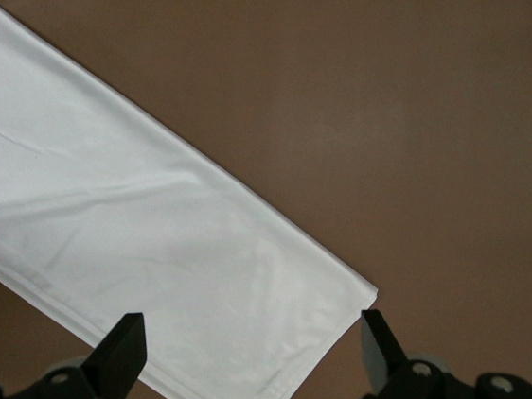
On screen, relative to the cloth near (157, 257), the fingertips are lower.
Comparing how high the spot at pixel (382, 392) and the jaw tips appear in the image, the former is lower.
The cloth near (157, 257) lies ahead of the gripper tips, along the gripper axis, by 31.9 cm.
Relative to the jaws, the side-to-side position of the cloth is 14.8 cm left.
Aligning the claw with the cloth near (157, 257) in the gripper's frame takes 14.8 cm left and 7.7 cm down.
